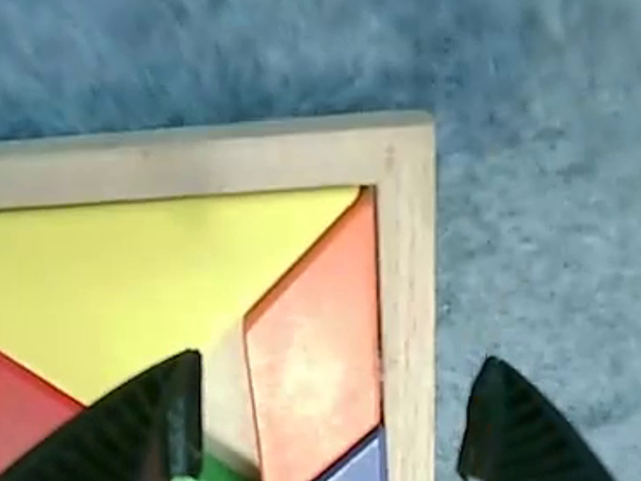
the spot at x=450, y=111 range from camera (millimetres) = 138
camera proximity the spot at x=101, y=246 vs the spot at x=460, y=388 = spot at x=101, y=246
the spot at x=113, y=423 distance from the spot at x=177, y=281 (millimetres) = 40
